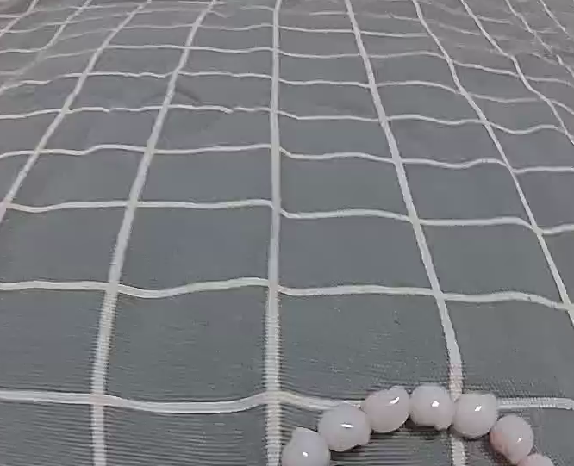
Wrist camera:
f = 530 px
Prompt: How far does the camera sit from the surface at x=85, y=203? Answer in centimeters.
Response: Roughly 18.0 cm from the viewpoint.

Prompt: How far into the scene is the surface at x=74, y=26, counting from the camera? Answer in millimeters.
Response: Roughly 332 mm.

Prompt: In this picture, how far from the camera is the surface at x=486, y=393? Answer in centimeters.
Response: The depth is 13.0 cm.

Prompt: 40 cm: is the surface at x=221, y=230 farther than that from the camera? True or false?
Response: false

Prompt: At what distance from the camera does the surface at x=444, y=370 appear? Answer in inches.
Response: Close to 5.3 in.

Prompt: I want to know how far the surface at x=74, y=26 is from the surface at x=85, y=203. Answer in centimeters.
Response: Roughly 21.8 cm in a straight line.

